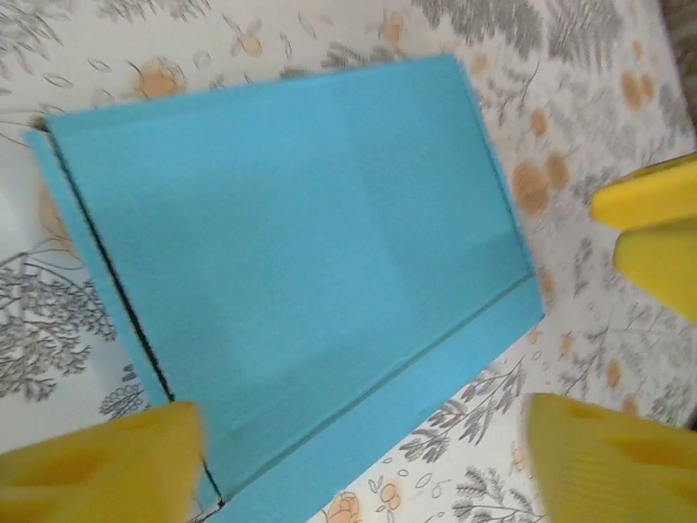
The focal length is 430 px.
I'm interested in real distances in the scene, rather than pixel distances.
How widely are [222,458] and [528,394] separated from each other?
205 mm

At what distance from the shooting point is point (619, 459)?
0.065 meters

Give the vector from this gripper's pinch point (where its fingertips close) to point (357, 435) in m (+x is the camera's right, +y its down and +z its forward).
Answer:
(0.000, 0.033, 0.072)

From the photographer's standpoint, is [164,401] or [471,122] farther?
[471,122]

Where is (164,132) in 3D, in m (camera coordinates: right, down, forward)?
(-0.063, -0.043, 0.141)

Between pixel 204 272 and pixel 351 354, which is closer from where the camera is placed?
pixel 204 272

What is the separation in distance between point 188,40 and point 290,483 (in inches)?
7.07

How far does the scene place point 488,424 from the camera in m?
0.247

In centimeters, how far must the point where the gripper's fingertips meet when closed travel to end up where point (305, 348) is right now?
6.7

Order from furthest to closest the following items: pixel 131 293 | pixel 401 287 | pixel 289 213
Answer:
pixel 401 287 > pixel 289 213 > pixel 131 293

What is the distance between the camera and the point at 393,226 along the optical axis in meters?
0.188

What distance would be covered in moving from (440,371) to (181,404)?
131mm

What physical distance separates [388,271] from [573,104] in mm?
268

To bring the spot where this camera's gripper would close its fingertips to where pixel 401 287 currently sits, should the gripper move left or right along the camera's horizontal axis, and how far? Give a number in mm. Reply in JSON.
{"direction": "right", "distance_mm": 20}

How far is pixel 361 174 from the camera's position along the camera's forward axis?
182 millimetres

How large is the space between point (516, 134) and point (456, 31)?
8.0 centimetres

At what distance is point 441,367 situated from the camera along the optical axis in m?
0.194

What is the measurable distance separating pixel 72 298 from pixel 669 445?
167mm

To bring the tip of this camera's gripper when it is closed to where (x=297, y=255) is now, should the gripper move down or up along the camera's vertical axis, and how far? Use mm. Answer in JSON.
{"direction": "up", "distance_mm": 37}

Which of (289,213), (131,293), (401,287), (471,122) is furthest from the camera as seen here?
(471,122)

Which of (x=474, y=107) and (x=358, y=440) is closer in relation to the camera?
(x=358, y=440)

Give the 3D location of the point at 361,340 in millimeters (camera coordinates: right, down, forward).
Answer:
(4, 32, 171)

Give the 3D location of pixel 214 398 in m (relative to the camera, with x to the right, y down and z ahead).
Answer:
(-0.045, 0.044, 0.138)

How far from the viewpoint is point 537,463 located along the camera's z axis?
0.276 ft

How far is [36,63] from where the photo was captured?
14.6 centimetres

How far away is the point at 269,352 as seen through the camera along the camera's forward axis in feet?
0.493

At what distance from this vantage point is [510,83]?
30.0cm
